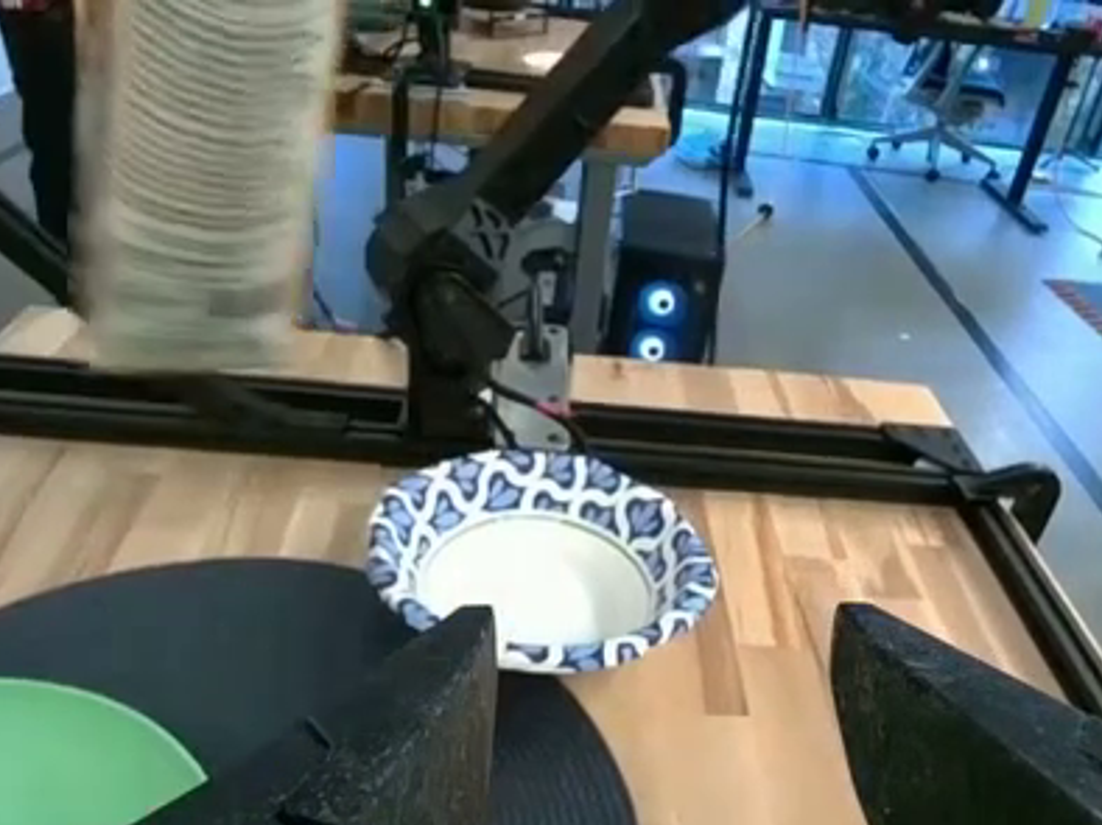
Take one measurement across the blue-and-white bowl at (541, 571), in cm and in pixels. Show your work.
Physical span ≈ 18.6 cm
Edges: (367, 539), (717, 583)
Span in the image = √((717 − 367)² + (583 − 539)²) = 353 px
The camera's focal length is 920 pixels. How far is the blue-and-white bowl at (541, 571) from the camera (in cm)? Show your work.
Distance = focal length × physical span / span in the image = 920 × 18.6 / 353 = 48.5 cm
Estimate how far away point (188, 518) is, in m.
0.548
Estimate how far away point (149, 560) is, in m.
0.514
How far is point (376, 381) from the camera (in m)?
0.707
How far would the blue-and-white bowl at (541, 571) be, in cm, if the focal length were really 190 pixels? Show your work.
Distance = focal length × physical span / span in the image = 190 × 18.6 / 353 = 10.0 cm
